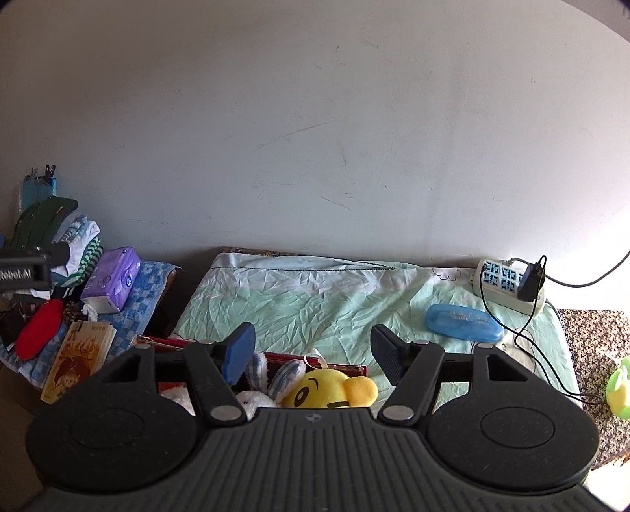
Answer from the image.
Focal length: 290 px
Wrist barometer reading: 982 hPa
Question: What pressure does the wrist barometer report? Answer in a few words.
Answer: 982 hPa

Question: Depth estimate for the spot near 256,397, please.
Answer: 0.253 m

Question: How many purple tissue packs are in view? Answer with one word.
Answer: One

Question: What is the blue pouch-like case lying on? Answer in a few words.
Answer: A pale green cloth

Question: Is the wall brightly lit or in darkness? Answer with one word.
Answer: Bright

